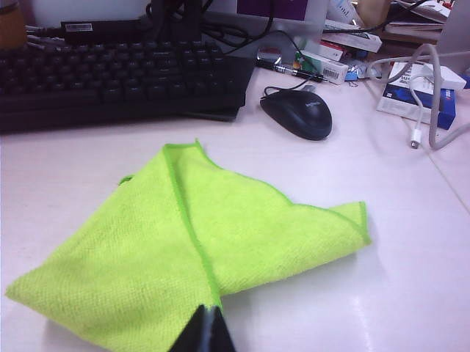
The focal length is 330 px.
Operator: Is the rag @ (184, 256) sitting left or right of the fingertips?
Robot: Pretty sure it's left.
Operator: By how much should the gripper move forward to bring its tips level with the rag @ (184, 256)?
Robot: I'd say 10.0 cm.
